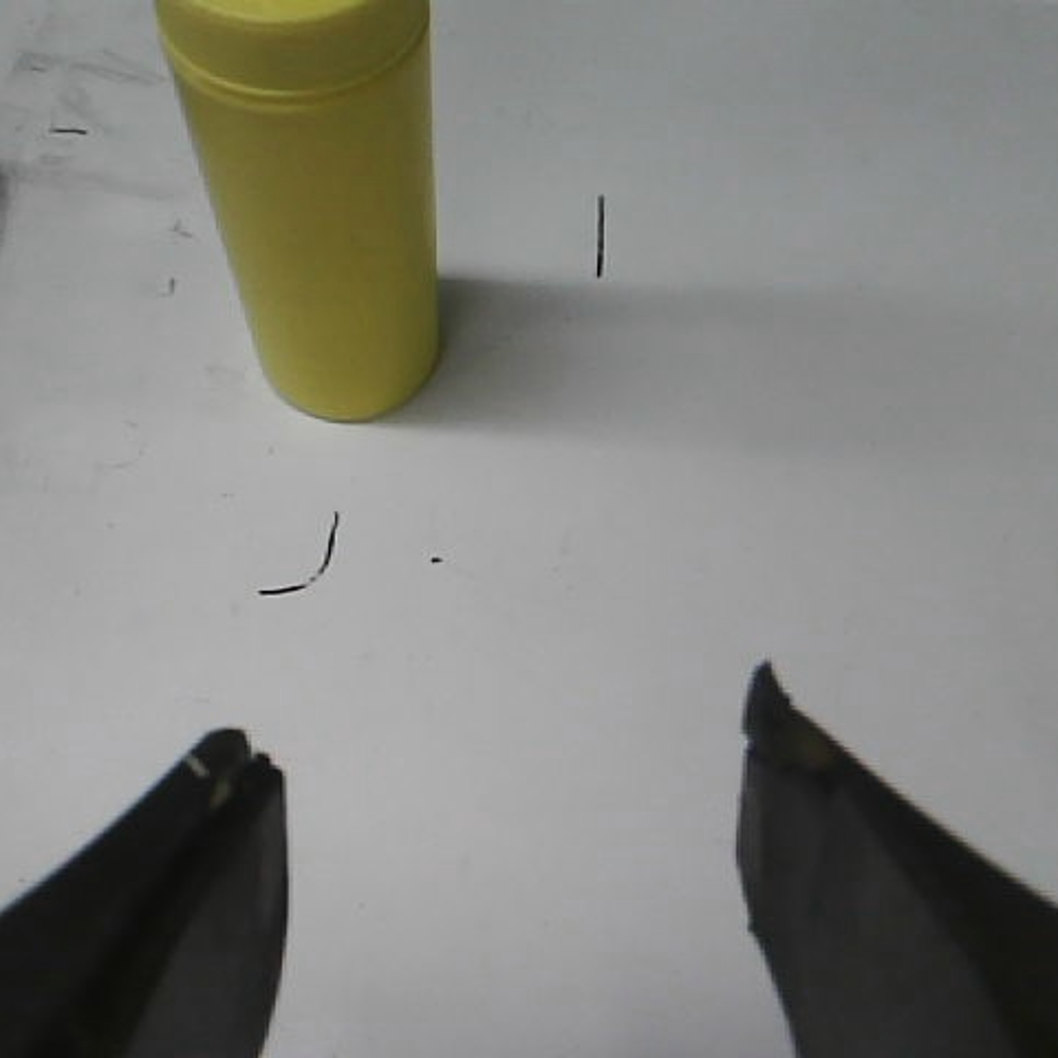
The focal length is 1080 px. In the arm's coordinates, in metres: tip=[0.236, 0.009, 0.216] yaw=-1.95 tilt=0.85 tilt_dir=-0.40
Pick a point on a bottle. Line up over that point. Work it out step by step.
Bottle: at (307, 98)
Going straight down, the gripper lands at: (498, 972)
Error right in the picture ≈ -0.041 m
Error up in the picture ≈ 0.167 m
Picture right, in the arm's axes = (cos(yaw), sin(yaw)) = (cos(-1.95), sin(-1.95)) = (-0.370, -0.929)
Picture up, in the arm's axes = (-sin(yaw), cos(yaw)) = (0.929, -0.370)
Move = error right × picture right + error up × picture up = -0.041 × (-0.370, -0.929) + 0.167 × (0.929, -0.370) = (0.170, -0.024) m
Goal = tip + move = (0.236, 0.009) + (0.170, -0.024) = (0.406, -0.015) m
Length of the move = √(0.170² + (-0.024)²) = 0.172 m
Lined up to begin with (within 0.02 m)? 0.172 ≥ 0.02, so no
